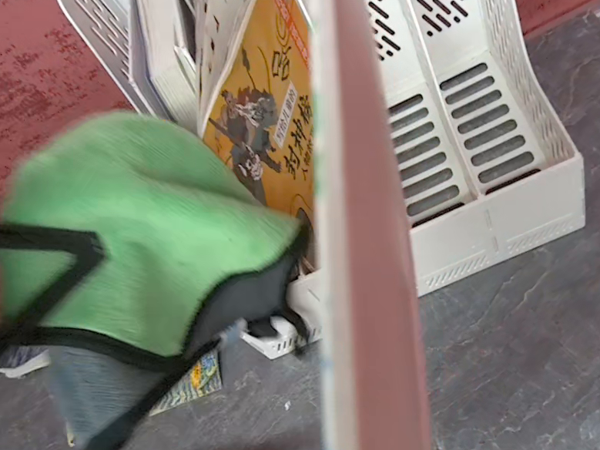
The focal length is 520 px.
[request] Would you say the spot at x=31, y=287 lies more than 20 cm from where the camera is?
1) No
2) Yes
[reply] 2) Yes
